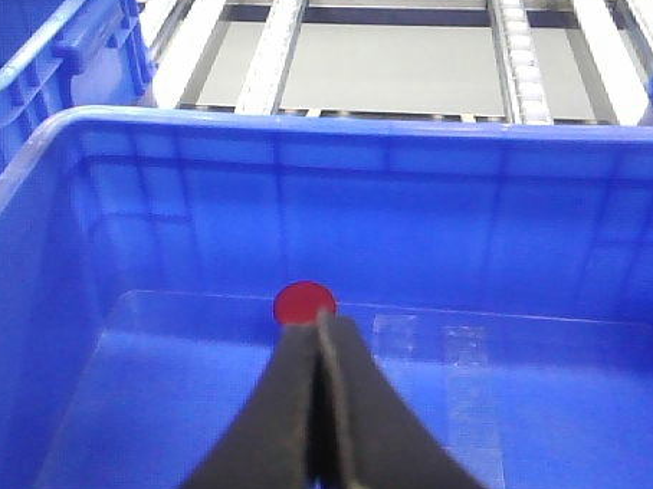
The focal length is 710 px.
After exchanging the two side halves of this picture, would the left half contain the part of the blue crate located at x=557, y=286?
yes
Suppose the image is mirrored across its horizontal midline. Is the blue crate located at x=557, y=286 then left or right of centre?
right
